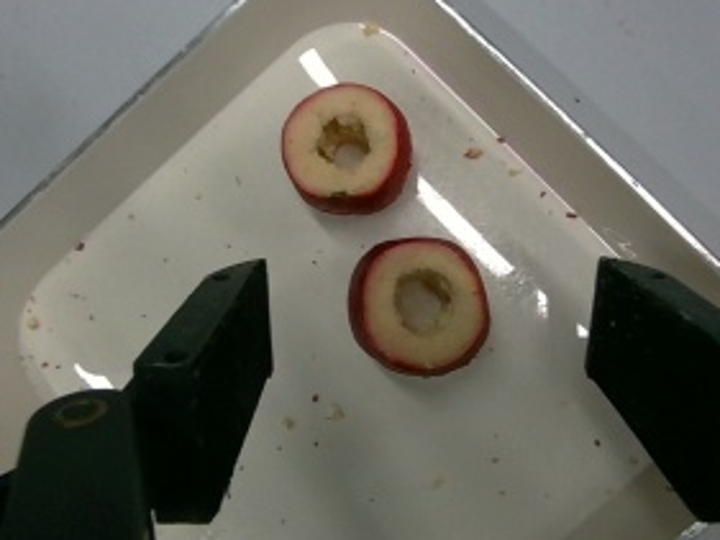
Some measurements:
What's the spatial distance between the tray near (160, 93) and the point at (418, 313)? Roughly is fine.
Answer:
8 cm.
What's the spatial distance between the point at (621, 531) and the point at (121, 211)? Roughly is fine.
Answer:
14 cm.
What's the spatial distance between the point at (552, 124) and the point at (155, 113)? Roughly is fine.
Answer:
10 cm.
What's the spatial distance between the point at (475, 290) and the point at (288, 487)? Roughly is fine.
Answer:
7 cm.
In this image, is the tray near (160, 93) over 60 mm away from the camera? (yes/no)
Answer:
Yes.
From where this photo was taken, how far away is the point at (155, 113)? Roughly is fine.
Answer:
14 cm.
